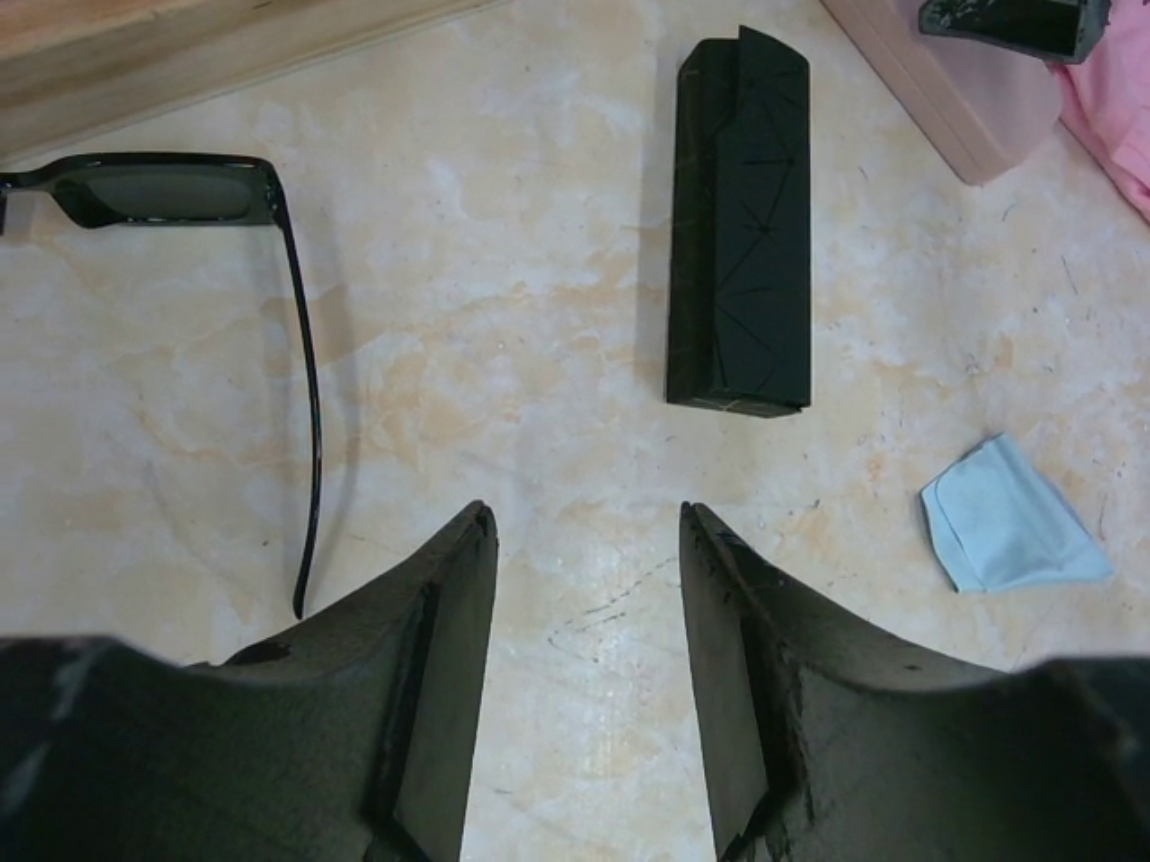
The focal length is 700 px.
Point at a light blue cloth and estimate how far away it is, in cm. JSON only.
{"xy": [1003, 528], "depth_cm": 35.7}
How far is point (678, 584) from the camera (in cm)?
30.0
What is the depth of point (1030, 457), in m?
0.379
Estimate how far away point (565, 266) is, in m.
0.299
